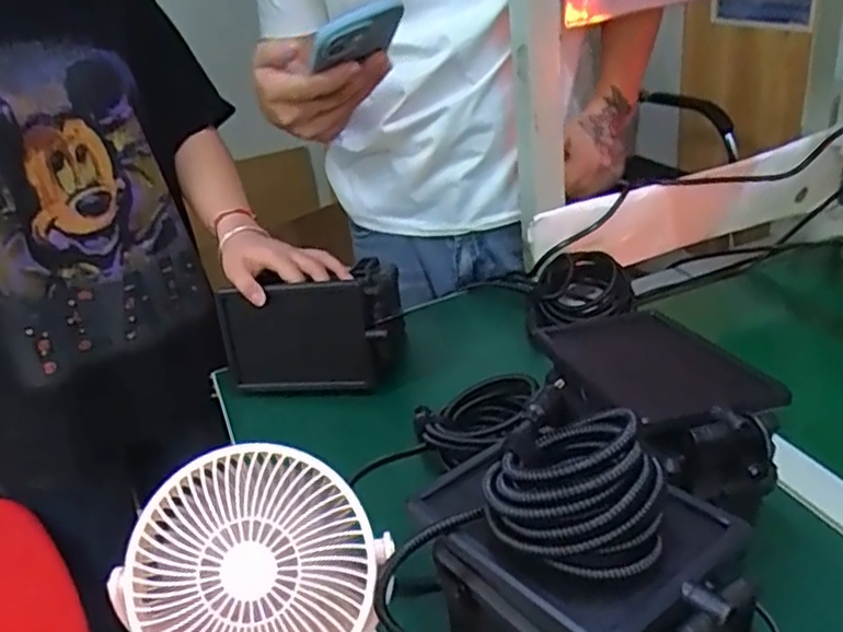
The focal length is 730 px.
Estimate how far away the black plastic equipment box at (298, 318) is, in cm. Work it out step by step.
Opposite edges: (220, 325), (404, 325)
Real span ≈ 20.7 cm
Span in pixels = 404 − 220 = 184 px
Depth = focal length × real span / span in pixels = 730 × 20.7 / 184 = 82.1 cm
